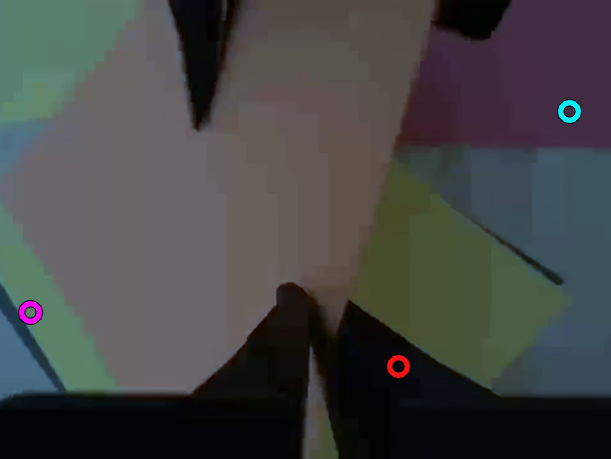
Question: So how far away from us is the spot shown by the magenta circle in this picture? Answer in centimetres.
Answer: Somewhere near 27.2 centimetres.

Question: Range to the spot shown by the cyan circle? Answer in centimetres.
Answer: About 22.9 centimetres.

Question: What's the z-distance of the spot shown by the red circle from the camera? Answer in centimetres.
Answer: About 6.6 centimetres.

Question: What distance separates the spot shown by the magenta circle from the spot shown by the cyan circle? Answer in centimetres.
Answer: ~35.7 centimetres

